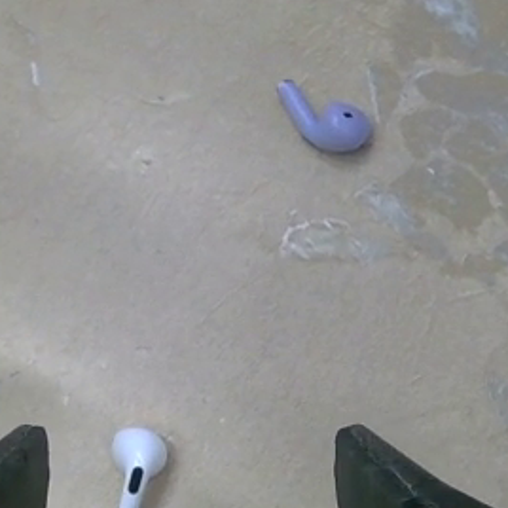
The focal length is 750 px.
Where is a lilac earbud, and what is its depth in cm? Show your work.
Location: (342, 129)
Edges: (282, 105), (368, 140)
Apparent span = √((368 - 282)² + (140 - 105)²) = 93 px
Physical span ≈ 3.0 cm
Distance from the camera = focal length · physical span / apparent span = 750 · 3.0 / 93 = 24.2 cm
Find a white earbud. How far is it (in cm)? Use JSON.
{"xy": [139, 452], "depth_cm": 21.2}
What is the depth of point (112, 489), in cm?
22.4
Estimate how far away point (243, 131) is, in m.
0.240
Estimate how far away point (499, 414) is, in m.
0.212
